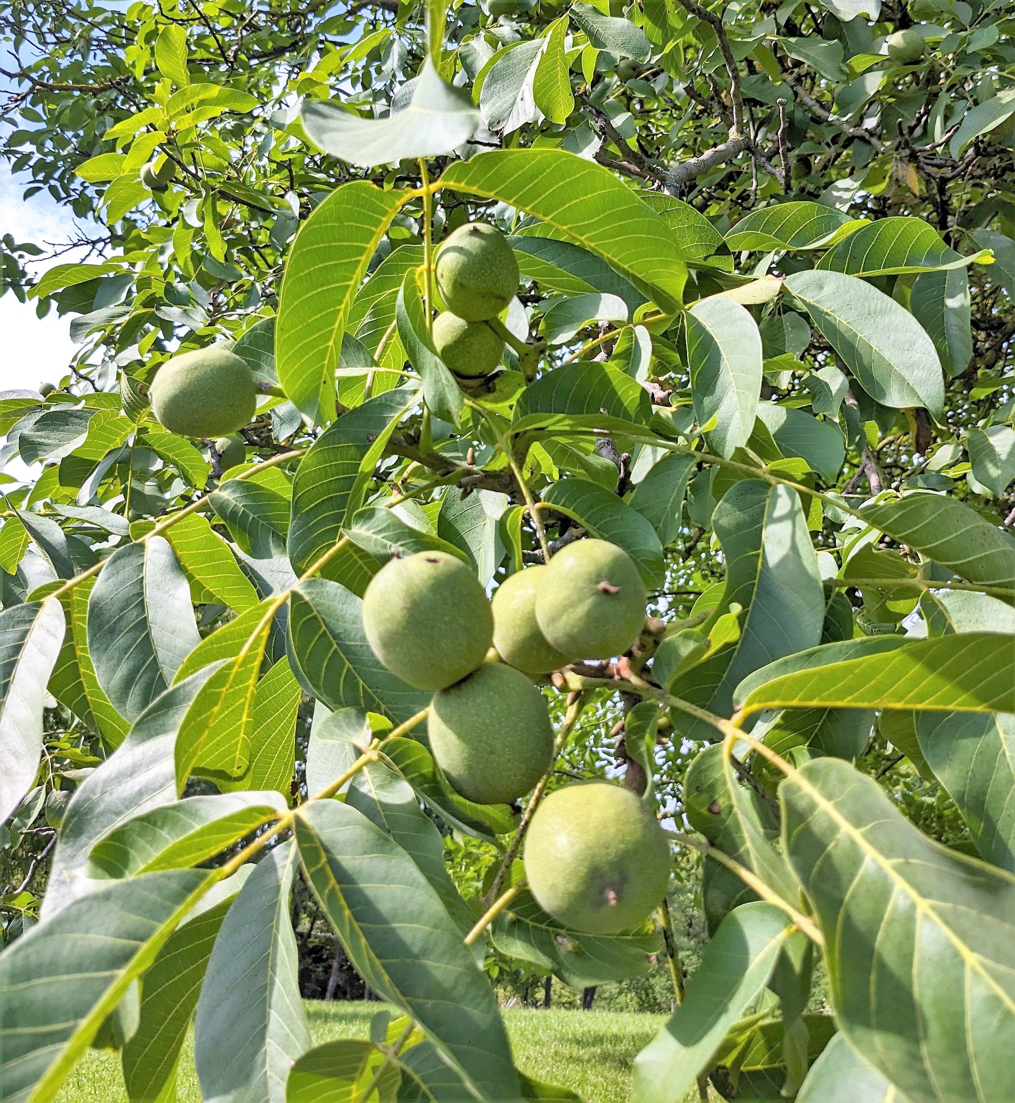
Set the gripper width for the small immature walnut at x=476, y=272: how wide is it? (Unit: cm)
3.8 centimetres.
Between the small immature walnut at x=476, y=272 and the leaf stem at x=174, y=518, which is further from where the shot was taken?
The leaf stem.
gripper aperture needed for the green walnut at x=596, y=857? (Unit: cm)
4.8 centimetres.
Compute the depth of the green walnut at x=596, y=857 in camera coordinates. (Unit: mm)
431 millimetres.
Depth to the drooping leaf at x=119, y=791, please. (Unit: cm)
48.2 centimetres.
